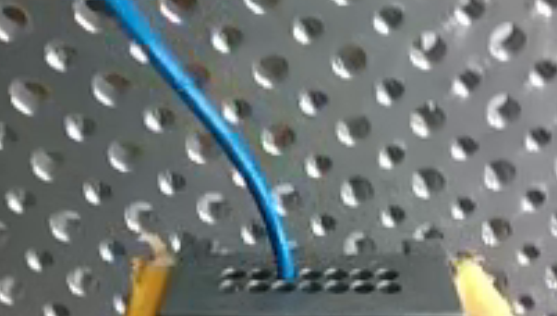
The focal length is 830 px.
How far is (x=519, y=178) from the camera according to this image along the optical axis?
233mm

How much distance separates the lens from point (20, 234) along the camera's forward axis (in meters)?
0.230

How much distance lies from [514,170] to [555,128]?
0.016 metres

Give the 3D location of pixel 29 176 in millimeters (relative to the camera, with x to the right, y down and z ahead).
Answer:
(-65, 5, 220)

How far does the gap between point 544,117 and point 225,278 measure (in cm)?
13.4

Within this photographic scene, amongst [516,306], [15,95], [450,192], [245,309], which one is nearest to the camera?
[245,309]

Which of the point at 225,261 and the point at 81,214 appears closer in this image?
the point at 225,261

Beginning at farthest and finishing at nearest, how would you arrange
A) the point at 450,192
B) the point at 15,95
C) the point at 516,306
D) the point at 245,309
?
the point at 516,306 → the point at 450,192 → the point at 15,95 → the point at 245,309

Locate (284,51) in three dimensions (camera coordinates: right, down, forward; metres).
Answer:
(0.001, -0.027, 0.208)

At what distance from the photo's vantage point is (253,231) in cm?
23.9

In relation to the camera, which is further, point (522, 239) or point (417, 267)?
point (522, 239)

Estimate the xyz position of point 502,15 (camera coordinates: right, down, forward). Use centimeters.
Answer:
(5.6, -3.5, 20.8)

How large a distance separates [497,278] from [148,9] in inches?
5.21

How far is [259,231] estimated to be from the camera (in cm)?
23.8

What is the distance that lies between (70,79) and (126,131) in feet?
0.063

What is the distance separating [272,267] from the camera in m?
0.121

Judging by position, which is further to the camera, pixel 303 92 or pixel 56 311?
pixel 56 311

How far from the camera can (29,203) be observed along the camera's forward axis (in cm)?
22.7

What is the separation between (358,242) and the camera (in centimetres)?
24.4

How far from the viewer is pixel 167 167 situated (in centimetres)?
22.2

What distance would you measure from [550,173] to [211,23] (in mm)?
104

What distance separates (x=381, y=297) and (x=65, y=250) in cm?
14.1

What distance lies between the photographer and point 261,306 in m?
0.112
